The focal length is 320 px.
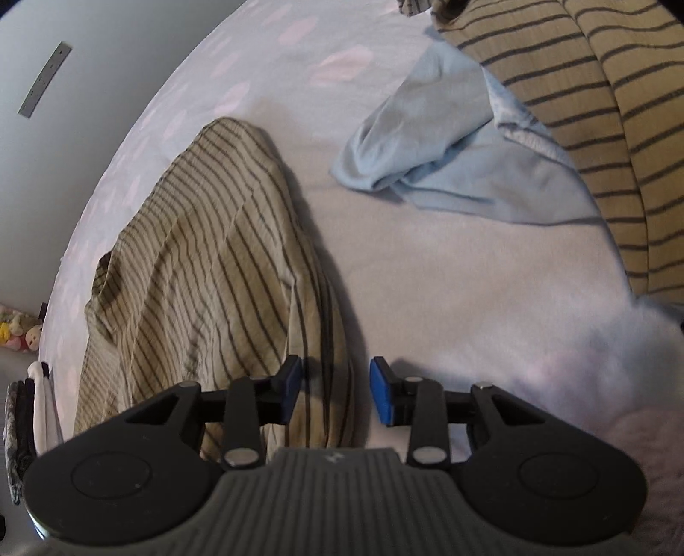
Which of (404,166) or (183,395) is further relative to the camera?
(404,166)

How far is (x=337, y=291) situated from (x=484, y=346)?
0.306ft

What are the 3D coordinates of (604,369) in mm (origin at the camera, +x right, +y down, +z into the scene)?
(120, 37, 106)

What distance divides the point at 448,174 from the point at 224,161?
7.93 inches

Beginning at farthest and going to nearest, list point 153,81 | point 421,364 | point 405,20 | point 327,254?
1. point 153,81
2. point 405,20
3. point 327,254
4. point 421,364

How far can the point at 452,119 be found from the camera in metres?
0.15

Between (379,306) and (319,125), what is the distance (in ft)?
0.59

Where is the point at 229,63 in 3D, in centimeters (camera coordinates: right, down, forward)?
(-20.4, -41.1, 45.5)

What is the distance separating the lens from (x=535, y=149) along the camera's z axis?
12.7 centimetres

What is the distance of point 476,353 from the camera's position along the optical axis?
144 mm

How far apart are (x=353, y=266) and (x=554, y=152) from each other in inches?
5.25

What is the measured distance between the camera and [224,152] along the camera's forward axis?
272mm

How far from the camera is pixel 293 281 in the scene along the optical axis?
0.16m

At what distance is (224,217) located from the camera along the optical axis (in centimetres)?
23.2

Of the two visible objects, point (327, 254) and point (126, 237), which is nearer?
point (327, 254)

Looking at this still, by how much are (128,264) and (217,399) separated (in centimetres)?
34.1

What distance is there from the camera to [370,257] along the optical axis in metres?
0.19

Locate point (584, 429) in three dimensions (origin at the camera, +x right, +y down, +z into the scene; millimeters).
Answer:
(111, 65, 105)

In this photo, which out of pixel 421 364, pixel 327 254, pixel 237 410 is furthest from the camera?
pixel 327 254

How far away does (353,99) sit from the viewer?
0.25 meters

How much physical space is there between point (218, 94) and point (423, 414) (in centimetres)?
52.7

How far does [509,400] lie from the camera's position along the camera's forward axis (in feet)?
0.26
